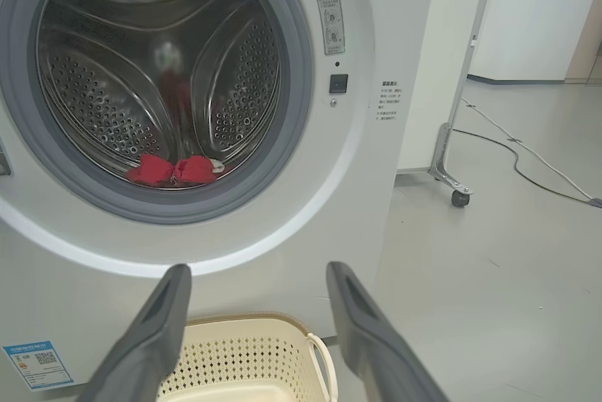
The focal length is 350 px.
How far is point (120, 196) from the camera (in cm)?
40.4
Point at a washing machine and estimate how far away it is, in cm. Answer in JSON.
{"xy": [179, 51], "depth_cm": 58.5}
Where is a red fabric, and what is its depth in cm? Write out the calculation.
Location: (195, 166)
Edge pixels: (175, 169), (212, 169)
Apparent size = 212 - 175 = 37 px
Real size ≈ 5.0 cm
Depth = focal length · real size / apparent size = 350 · 5.0 / 37 = 47.3 cm
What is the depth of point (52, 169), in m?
0.37
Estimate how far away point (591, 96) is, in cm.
235.4
